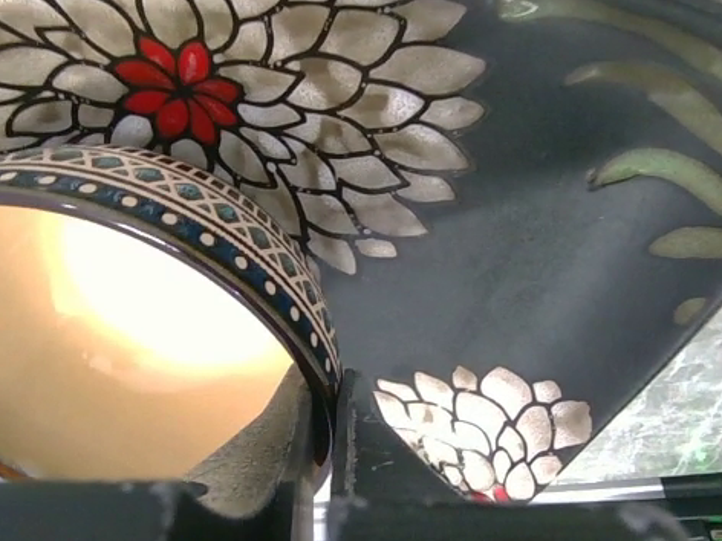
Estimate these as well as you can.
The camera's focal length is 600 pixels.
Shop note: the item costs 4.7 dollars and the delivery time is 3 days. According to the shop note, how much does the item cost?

4.7 dollars

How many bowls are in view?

There is one bowl in view.

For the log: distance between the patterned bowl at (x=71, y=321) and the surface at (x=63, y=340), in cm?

0.6

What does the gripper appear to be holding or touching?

It has the rim of a patterned bowl between its fingers.

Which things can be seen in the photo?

A patterned bowl with a pale inside, a dark surface decorated with flowers, a pale greenish mottled surface, and parts of the gripper.

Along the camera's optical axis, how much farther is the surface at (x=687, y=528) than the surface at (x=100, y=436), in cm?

8.2

